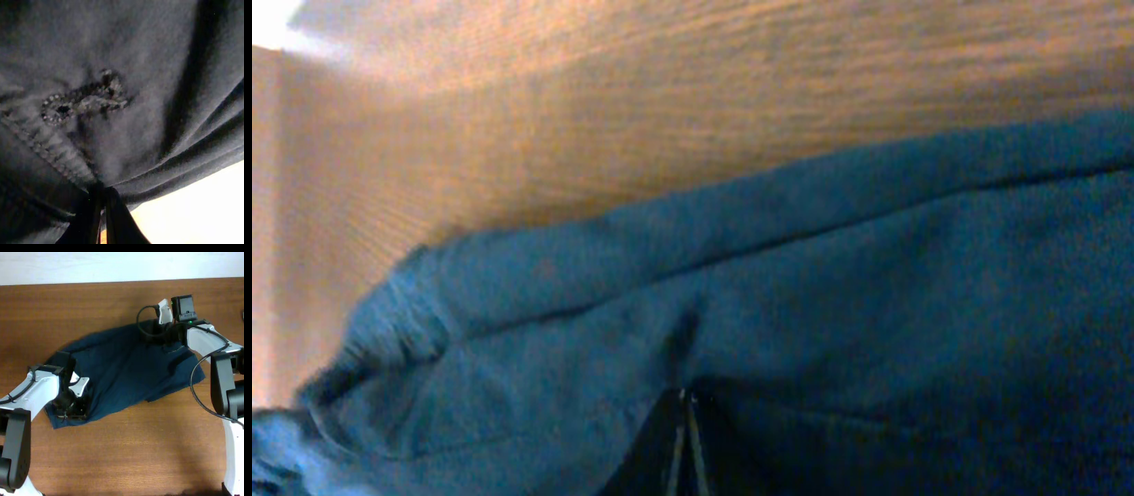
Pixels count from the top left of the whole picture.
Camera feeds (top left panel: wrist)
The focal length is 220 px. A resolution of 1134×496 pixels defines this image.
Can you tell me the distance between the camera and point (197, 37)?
0.275 feet

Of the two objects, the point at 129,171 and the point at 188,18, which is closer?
the point at 188,18

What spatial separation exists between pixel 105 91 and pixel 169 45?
0.090 ft

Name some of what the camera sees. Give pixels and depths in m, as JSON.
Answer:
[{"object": "cloth", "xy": [110, 88], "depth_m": 0.079}]

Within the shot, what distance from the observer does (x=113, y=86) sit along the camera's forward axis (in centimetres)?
7.9

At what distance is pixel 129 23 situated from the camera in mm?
68

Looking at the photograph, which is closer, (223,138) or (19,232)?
(19,232)

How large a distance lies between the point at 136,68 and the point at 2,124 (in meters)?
0.051

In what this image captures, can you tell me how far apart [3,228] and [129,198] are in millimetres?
63

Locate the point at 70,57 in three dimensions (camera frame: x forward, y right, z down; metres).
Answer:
(0.067, -0.016, -0.020)

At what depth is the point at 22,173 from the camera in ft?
0.266

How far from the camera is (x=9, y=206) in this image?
0.263ft

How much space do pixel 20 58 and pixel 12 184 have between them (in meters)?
0.048

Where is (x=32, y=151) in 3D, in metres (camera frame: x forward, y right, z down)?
(0.080, -0.034, 0.011)

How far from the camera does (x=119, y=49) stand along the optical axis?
0.072 meters

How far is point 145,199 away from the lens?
0.126 metres

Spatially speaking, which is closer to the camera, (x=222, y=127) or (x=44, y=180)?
(x=44, y=180)

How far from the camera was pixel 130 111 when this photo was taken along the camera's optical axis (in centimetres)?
8.8
